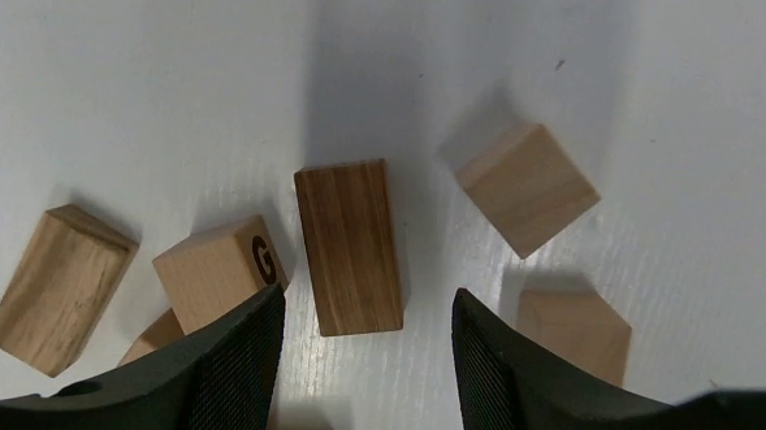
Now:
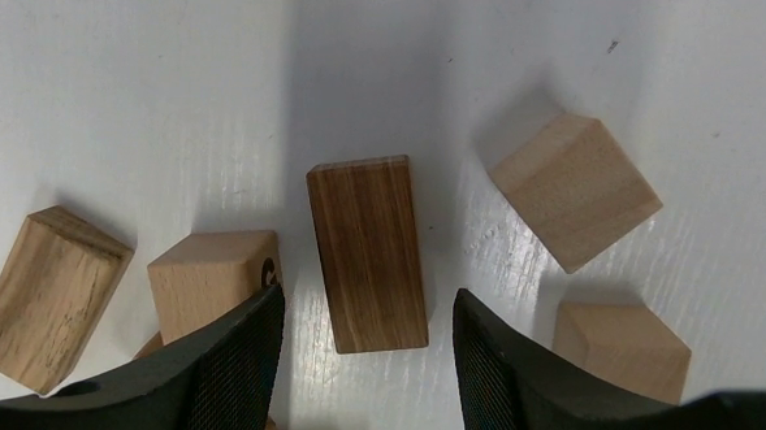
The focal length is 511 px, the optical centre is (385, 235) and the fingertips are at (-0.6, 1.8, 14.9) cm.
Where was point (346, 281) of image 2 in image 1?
[329, 270]
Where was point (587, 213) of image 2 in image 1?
[534, 205]
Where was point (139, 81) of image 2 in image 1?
[149, 93]
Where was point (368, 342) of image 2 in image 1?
[349, 325]
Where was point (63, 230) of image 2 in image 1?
[76, 225]
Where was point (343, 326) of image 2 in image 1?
[326, 311]
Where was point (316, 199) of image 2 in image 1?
[303, 196]
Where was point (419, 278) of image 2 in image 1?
[394, 268]
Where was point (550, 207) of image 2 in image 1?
[504, 200]
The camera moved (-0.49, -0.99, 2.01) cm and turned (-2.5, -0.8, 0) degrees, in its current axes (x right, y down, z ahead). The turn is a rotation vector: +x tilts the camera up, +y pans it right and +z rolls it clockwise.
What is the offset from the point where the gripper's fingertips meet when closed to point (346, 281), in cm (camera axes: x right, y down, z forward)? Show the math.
Match in image 1: (329, 270)
Lens distortion: small
With the camera's turn undone = (329, 270) rotated by (2.5, 0.8, 0) degrees = (336, 248)
Shift in y = 248 - 281 = -33 px
Pixels from centre = 248 - 235 = 13 px
Depth = (focal length * move down - pixels from centre * move ahead) / shift = (511 * (-0.99) - 13 * 2.01) / (-33) = (-505.89 - 26.13) / (-33) = -532.02 / (-33) = 16.1 cm
Right of the camera = (x - centre x) * depth / focal length = (346 - 385) * 16.1 / 511 = -1.2 cm
Down from the camera = (y - centre y) * depth / focal length = (281 - 235) * 16.1 / 511 = 1.4 cm
From the fingertips = (right, down, depth) - fingertips = (-1.2, 1.4, 16.1) - (-0.6, 1.8, 14.9) = (-0.6, -0.4, 1.2) cm
Would closing now pinch that exact spot? maybe
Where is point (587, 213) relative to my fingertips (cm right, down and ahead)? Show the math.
Match in image 1: (534, 205)
Lens distortion: small
With the camera's turn undone = (534, 205) rotated by (2.5, 0.8, 0) degrees = (542, 182)
Shift in x = 542 - 587 = -45 px
Pixels from centre = 542 - 385 = 157 px
Depth = (focal length * move right - pixels from centre * move ahead) / shift = (511 * (-0.49) - 157 * 2.01) / (-45) = (-250.39 - 315.57) / (-45) = -565.96 / (-45) = 12.6 cm
Right of the camera = (x - centre x) * depth / focal length = (587 - 385) * 12.6 / 511 = 5.0 cm
Down from the camera = (y - centre y) * depth / focal length = (213 - 235) * 12.6 / 511 = -0.5 cm
From the fingertips = (right, down, depth) - fingertips = (5.0, -0.5, 12.6) - (-0.6, 1.8, 14.9) = (5.6, -2.3, -2.3) cm
Would closing now pinch that exact spot? no
